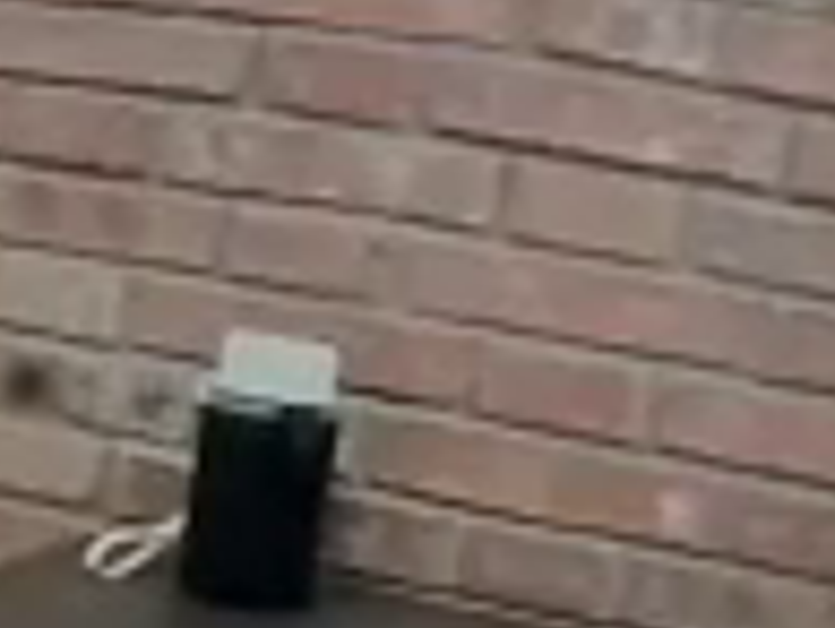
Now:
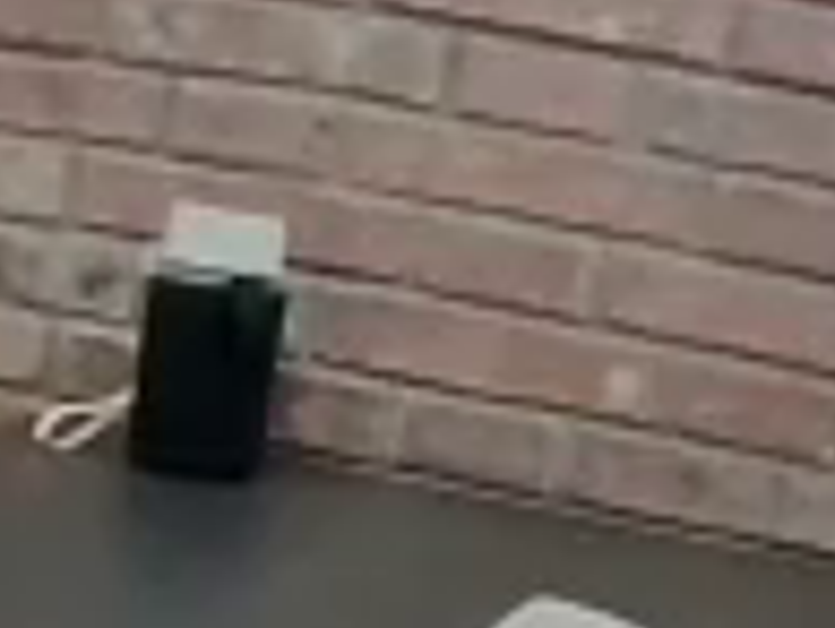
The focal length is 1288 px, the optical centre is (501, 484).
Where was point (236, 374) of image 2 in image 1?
[287, 505]
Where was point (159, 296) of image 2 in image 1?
[210, 425]
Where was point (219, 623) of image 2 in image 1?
out of view
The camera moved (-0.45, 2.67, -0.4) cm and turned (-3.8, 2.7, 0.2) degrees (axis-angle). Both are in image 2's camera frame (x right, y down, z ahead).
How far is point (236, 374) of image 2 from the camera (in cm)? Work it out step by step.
Same point in image 1: (287, 505)
Lens distortion: small
With the camera's turn undone = (287, 505) rotated by (3.8, -2.7, -0.2) degrees = (224, 420)
Disparity in y = 420 - 374 = 46 px
Pixels from centre = 420 - 484 = -64 px
Depth = (focal length · move down - pixels from centre · move ahead) / disparity = (1288 · 2.67 - (-64) · (-0.4)) / 46 = (3438.96 - 25.6) / 46 = 3413.36 / 46 = 74.2 cm
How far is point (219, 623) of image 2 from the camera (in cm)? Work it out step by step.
Same point in image 1: out of view, so can't triangulate
Depth ≈ 51.6 cm
